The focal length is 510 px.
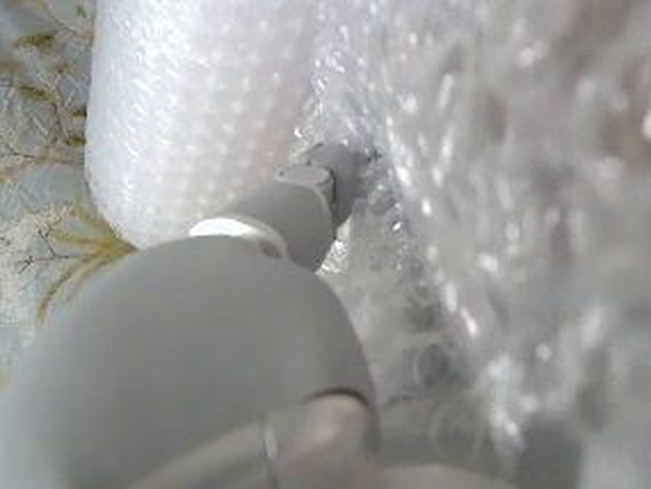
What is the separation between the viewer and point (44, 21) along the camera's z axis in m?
0.78

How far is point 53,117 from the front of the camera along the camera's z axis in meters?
0.68

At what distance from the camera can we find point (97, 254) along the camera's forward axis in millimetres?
577

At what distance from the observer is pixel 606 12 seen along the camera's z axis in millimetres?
86

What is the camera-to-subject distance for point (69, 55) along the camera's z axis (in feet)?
2.43
